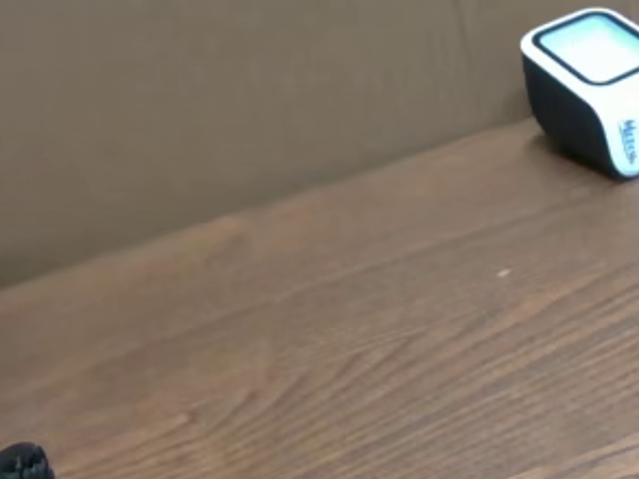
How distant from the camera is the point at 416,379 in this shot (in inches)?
14.62

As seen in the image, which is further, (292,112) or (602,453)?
(292,112)

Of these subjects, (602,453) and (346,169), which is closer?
(602,453)

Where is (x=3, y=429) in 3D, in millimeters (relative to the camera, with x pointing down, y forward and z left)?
(116, 462, 190)

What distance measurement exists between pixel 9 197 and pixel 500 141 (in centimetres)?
41.6

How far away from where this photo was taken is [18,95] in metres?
0.60

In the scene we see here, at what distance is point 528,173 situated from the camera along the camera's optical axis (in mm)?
525

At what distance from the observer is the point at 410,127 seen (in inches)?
24.52

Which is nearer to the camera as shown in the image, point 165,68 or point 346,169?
point 165,68

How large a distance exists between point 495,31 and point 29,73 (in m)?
0.38

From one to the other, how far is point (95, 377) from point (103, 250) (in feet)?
0.67

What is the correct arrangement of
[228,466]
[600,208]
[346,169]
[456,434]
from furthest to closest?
[346,169]
[600,208]
[228,466]
[456,434]

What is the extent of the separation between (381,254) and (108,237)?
27.7 cm

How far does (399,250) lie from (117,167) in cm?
27.2

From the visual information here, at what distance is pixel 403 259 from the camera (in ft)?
1.57

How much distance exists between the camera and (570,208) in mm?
465

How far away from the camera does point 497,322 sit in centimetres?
38.8

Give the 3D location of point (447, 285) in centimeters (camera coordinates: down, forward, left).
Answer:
(2.9, 43.6, -8.0)

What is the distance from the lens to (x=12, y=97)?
0.60m

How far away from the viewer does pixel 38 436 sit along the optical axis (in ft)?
1.45

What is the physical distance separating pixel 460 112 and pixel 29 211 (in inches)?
14.93

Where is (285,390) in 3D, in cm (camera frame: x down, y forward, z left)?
(8.3, 40.0, 1.7)

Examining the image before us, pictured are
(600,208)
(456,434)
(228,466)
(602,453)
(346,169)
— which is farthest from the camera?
(346,169)
